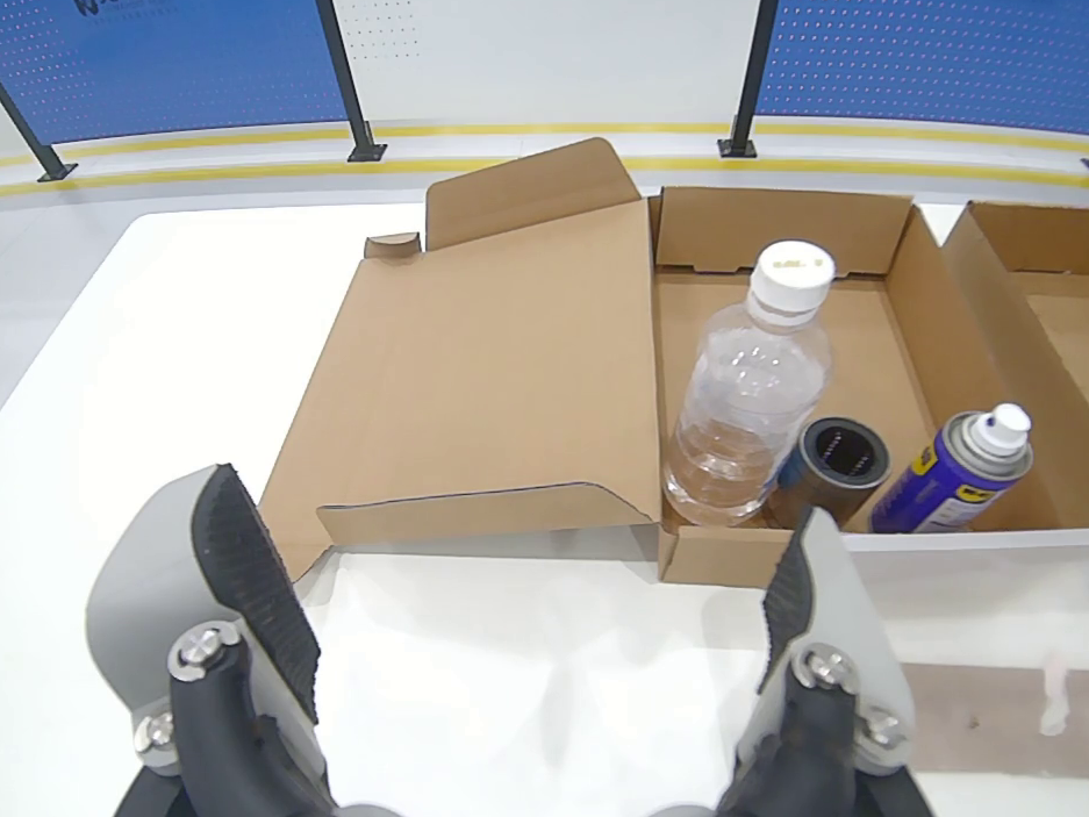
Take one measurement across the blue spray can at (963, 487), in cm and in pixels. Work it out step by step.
True size ≈ 4.7 cm
Endpoints: (926, 447), (985, 512)
Apparent size = √((985 − 926)² + (512 − 447)²) = 88 px
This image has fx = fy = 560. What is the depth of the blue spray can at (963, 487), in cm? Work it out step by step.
Distance = focal length × true size ÷ apparent size = 560 × 4.7 ÷ 88 = 29.9 cm
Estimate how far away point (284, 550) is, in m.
0.352
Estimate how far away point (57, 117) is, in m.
2.189
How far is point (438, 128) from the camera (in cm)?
218.6
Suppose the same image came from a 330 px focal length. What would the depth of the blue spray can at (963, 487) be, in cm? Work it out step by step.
Distance = focal length × true size ÷ apparent size = 330 × 4.7 ÷ 88 = 17.6 cm
